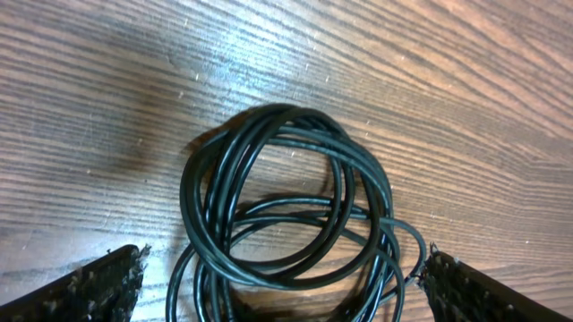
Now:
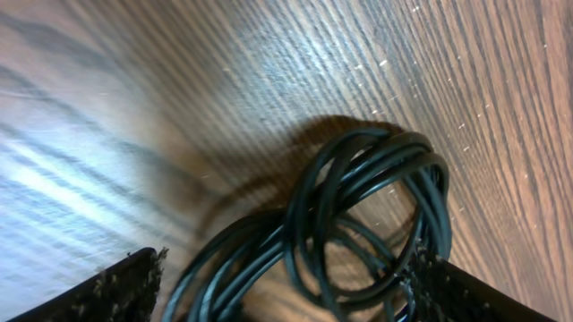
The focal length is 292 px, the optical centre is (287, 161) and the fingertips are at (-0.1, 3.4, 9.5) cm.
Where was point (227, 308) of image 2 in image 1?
[231, 319]
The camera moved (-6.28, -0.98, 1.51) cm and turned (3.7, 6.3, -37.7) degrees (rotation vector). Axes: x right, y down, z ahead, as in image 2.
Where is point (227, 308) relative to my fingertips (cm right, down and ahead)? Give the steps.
In image 1: (231, 319)
Lens distortion: small
With the camera's turn undone = (231, 319) rotated by (-3.7, -6.3, 37.7) degrees = (97, 267)
Parallax in x = 97 - 227 = -130 px
Pixels from centre = 97 - 287 = -190 px
Depth = (focal length · move right - pixels from centre · move ahead) / parallax = (292 · (-6.28) - (-190) · 1.51) / (-130) = (-1833.76 - (-286.9)) / (-130) = -1546.86 / (-130) = 11.9 cm
Right of the camera = (x - centre x) · depth / focal length = (227 - 287) · 11.9 / 292 = -2.4 cm
Down from the camera = (y - centre y) · depth / focal length = (308 - 161) · 11.9 / 292 = 6.0 cm
Offset = (right, down, depth) - fingertips = (-2.4, 6.0, 11.9) - (-0.1, 3.4, 9.5) = (-2.3, 2.6, 2.4) cm
Between the fingers? no
